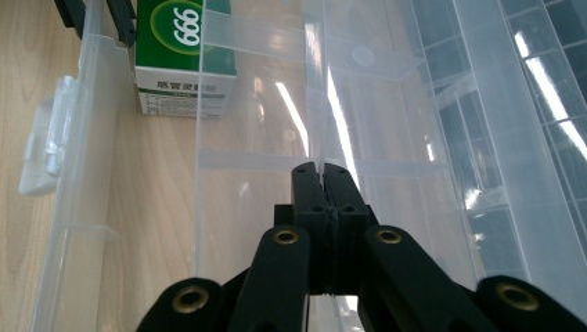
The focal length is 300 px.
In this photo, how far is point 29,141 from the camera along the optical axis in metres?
0.21

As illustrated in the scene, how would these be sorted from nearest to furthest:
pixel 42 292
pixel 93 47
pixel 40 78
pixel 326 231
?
pixel 326 231
pixel 42 292
pixel 93 47
pixel 40 78

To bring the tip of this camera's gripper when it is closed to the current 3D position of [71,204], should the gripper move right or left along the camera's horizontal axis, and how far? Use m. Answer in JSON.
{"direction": "left", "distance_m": 0.135}

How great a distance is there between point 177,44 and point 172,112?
0.07 m

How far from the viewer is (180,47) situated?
239 mm

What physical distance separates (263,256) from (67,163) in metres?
0.16

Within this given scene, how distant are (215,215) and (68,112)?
0.462ft

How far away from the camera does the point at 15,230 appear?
0.751 feet

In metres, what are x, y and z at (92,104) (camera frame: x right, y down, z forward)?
(-0.134, -0.041, 0.199)

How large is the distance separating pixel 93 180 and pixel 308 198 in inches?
7.49

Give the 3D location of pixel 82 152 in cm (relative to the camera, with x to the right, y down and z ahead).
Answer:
(-13.0, -0.8, 18.5)

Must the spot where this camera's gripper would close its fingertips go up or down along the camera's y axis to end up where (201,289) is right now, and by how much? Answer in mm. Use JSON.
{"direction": "down", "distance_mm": 18}

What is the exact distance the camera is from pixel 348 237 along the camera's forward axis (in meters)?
0.08

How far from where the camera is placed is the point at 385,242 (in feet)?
0.23

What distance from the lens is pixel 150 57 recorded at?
228 mm

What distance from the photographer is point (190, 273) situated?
0.864 feet

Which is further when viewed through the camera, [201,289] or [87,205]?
[87,205]

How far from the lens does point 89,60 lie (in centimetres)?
19.4

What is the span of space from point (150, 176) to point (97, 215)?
2.30 inches

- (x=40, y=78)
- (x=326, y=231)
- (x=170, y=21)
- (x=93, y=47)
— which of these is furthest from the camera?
(x=40, y=78)

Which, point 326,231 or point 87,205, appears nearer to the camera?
point 326,231

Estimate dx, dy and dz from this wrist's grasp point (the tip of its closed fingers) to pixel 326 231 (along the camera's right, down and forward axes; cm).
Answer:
(0.0, 1.1, -3.1)

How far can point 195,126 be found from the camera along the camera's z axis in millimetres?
305

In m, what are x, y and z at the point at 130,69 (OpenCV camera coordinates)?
(-0.134, -0.079, 0.247)

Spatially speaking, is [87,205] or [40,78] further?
[40,78]

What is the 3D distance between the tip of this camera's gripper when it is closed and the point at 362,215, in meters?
0.04

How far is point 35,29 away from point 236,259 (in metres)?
0.28
